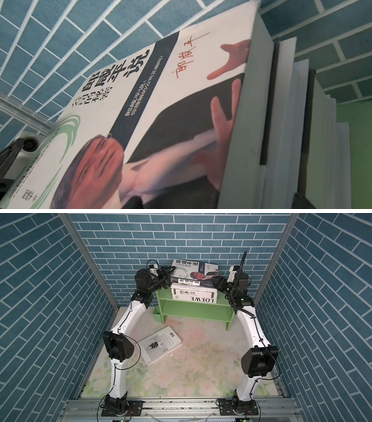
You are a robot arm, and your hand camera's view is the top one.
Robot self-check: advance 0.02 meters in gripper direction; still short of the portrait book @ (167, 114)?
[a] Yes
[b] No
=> a
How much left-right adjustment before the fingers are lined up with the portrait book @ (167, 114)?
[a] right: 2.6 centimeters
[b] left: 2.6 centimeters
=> b
